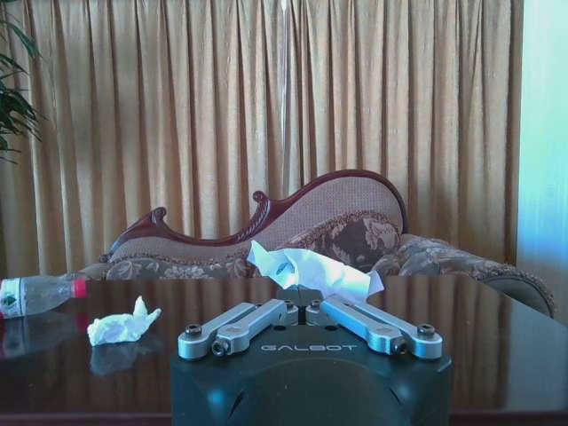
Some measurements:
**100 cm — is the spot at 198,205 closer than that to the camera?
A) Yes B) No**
B)

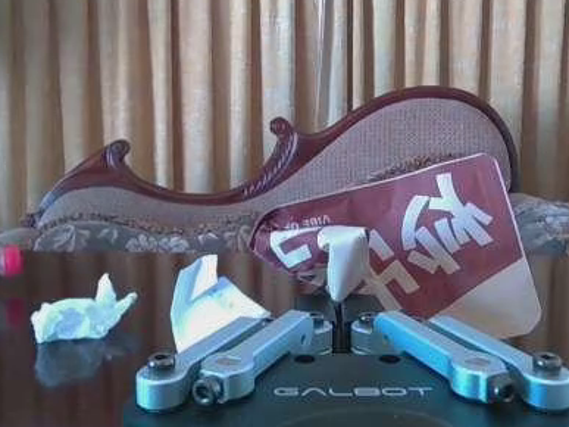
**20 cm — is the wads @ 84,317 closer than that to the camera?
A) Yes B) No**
B)

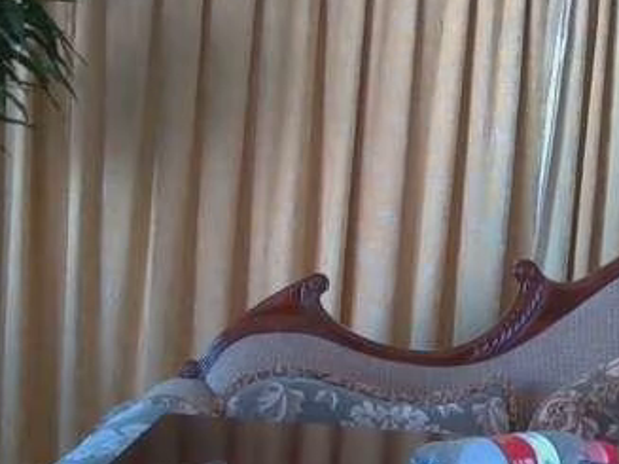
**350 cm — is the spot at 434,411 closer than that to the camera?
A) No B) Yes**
B)

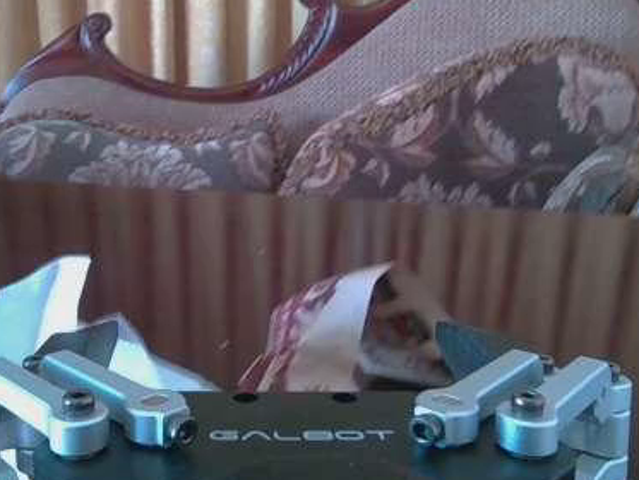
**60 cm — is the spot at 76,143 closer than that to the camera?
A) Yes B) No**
B)

